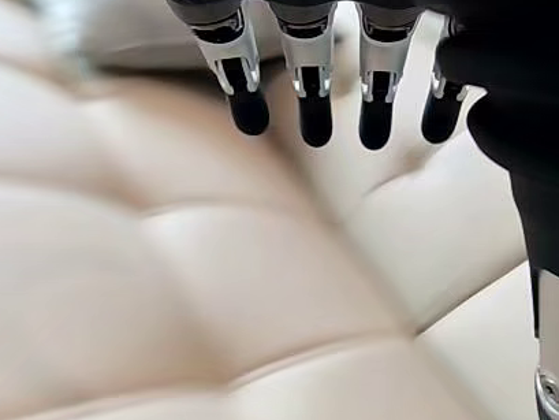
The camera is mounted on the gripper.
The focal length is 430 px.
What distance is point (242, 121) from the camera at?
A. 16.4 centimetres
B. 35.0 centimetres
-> A.
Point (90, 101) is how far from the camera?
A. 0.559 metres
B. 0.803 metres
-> A.
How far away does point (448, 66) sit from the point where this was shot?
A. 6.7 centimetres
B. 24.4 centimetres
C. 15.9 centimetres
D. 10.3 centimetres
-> A.
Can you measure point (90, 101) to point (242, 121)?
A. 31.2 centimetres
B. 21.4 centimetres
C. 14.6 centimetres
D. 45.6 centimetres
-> D.
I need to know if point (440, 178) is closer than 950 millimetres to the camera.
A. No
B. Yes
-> B.
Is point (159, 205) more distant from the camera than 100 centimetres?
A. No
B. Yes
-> A.
